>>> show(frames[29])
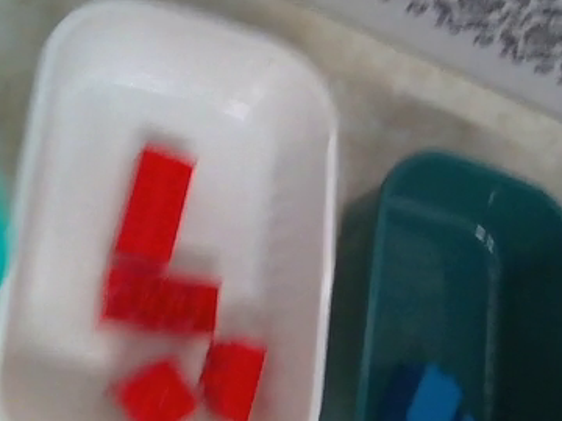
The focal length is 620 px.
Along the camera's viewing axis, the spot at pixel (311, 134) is 36.8 cm out.
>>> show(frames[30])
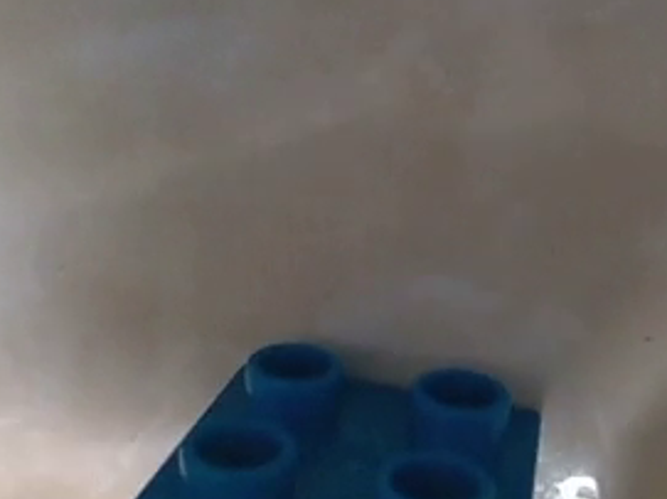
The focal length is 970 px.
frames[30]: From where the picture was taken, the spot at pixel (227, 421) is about 8.4 cm away.
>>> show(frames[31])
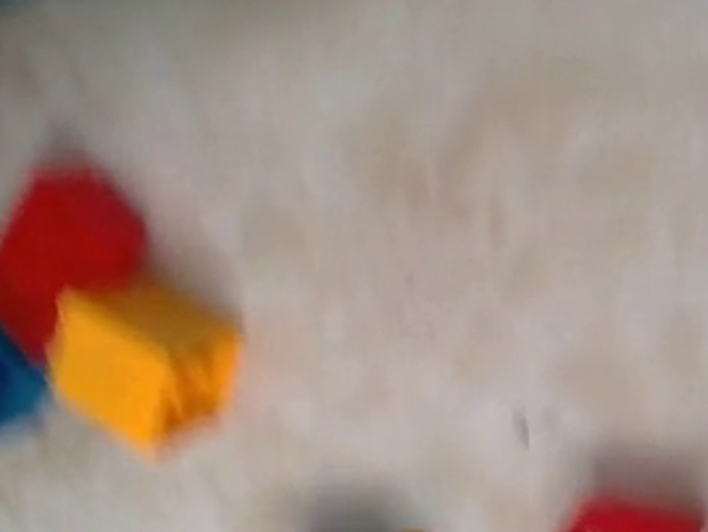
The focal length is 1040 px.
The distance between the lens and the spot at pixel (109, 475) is 34.8 cm.
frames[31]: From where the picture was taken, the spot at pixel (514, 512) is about 27.1 cm away.
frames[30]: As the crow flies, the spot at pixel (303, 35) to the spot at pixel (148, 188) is 2.3 cm.
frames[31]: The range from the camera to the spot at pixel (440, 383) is 27.6 cm.
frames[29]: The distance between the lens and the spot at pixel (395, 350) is 41.6 cm.
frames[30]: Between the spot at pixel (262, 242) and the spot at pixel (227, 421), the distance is 2.2 cm.
